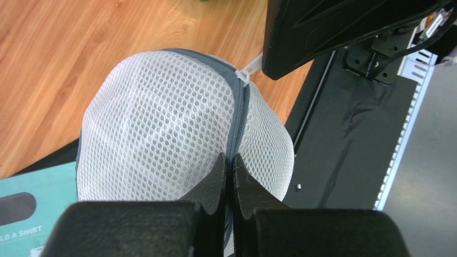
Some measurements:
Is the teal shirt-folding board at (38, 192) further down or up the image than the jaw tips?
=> In the image, the teal shirt-folding board at (38, 192) appears further down.
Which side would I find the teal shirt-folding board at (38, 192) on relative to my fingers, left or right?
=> Left, judging by the image.
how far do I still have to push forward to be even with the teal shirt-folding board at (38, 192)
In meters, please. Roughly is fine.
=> Still 0.03 meters.
